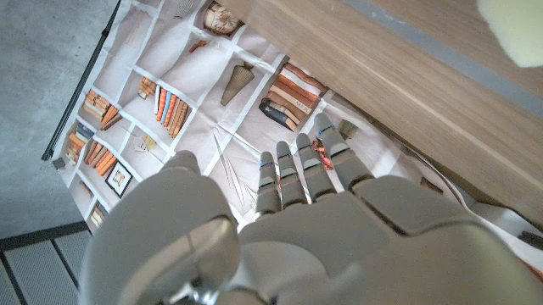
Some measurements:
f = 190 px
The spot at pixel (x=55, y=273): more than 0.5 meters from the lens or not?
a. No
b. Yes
b. Yes
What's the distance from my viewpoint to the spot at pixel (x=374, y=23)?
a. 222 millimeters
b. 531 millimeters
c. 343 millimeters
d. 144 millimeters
a. 222 millimeters
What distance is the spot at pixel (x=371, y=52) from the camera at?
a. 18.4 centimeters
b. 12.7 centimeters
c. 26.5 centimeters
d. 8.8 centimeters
c. 26.5 centimeters
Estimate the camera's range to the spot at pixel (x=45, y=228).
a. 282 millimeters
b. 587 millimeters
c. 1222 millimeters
c. 1222 millimeters
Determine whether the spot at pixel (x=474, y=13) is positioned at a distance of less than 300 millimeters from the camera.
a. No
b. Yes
b. Yes
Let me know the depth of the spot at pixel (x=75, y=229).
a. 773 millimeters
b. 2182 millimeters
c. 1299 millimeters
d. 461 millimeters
c. 1299 millimeters
